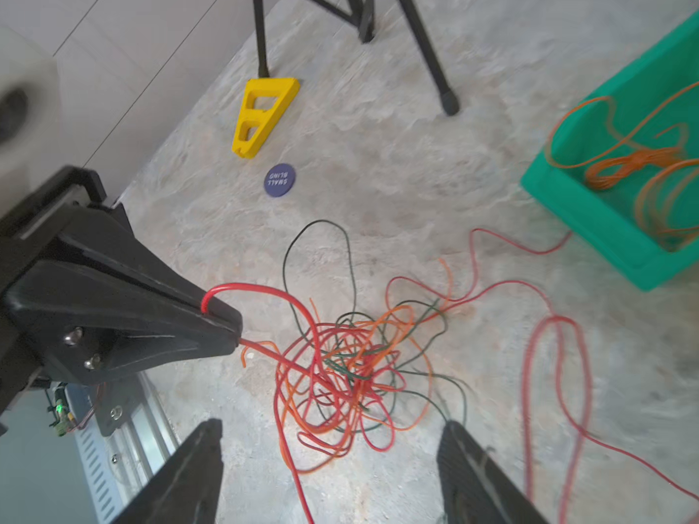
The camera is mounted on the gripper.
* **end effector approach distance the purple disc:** 39.6 cm
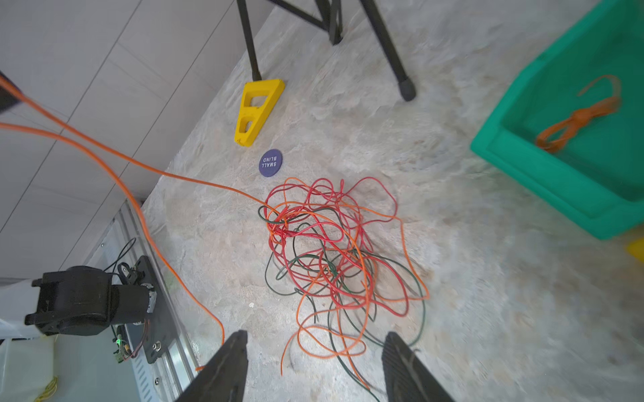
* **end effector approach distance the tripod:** 37.1 cm
